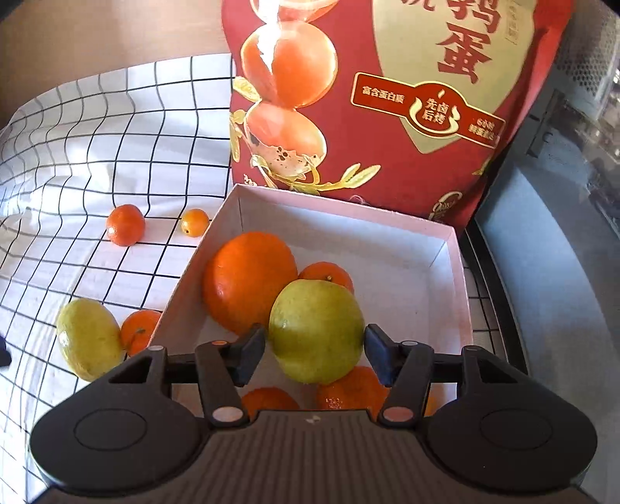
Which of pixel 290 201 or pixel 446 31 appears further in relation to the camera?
pixel 290 201

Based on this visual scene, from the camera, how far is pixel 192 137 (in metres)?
0.309

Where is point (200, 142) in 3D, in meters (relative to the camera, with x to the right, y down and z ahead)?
(-0.135, -0.143, 0.310)

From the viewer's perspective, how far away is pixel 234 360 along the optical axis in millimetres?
96

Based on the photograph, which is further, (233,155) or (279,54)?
(233,155)

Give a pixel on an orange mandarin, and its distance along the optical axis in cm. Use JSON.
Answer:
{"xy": [138, 332], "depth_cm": 18.2}

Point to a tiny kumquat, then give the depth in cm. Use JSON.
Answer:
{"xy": [195, 222], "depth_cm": 27.6}

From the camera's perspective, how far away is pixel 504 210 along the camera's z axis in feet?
0.792

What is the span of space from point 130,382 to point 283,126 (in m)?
0.211

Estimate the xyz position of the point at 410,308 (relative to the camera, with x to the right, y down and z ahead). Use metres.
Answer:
(0.090, 0.044, 0.255)

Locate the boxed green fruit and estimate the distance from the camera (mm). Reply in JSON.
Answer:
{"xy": [316, 326], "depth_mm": 133}

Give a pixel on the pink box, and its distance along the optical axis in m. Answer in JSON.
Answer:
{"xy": [446, 248], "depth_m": 0.237}

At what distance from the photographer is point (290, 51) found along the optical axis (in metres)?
0.170

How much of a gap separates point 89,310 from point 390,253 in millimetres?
263

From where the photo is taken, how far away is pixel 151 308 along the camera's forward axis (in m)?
0.234

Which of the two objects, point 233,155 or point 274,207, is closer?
point 274,207

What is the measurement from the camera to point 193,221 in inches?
10.87

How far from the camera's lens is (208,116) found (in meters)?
0.303

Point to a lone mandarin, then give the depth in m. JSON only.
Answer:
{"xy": [126, 225], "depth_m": 0.256}

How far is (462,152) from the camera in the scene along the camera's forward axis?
19.0 cm

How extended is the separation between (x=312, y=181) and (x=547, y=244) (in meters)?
0.211

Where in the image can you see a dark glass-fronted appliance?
(543, 271)

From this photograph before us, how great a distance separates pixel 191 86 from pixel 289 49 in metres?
0.166
